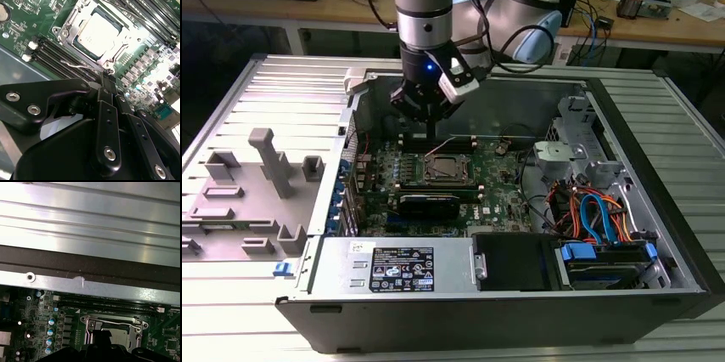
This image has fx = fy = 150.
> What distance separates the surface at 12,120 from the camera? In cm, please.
6.9 cm
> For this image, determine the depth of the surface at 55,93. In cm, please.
9.2 cm
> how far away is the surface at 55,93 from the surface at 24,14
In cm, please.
15.1 cm
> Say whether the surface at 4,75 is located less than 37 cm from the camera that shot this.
yes
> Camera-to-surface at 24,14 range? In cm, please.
18.8 cm
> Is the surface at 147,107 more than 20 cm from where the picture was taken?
yes
